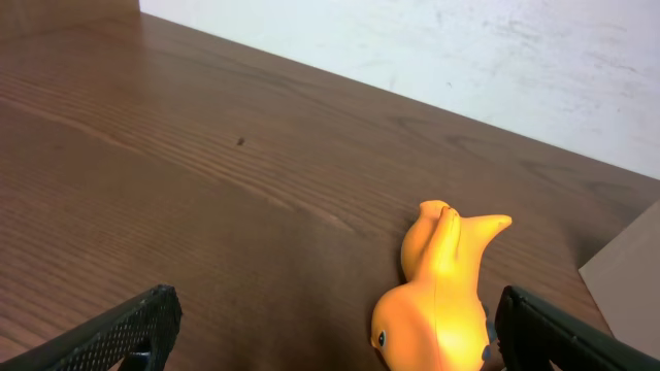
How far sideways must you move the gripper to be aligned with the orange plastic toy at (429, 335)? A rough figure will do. 5 cm to the right
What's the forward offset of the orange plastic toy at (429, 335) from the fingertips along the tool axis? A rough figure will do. approx. 6 cm
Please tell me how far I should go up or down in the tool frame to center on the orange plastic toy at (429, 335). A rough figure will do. 8 cm down
